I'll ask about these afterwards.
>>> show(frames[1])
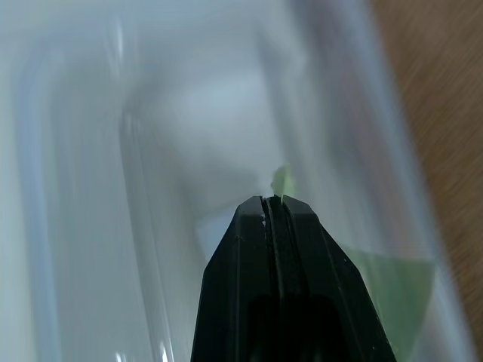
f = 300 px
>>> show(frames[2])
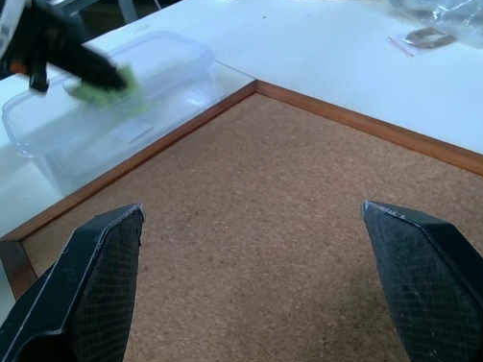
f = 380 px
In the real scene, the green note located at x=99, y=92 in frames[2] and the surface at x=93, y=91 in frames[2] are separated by 0.5 centimetres, point to point.
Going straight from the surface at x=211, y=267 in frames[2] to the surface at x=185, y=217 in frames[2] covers 5.2 centimetres.
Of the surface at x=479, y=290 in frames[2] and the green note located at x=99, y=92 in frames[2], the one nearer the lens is the surface at x=479, y=290 in frames[2].
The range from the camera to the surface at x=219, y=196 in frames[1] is 15.7 centimetres.
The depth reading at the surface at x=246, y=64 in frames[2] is 47.7 centimetres.
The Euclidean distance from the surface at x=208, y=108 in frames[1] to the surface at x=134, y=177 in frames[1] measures 5.8 centimetres.
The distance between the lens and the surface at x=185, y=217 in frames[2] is 27.7 centimetres.
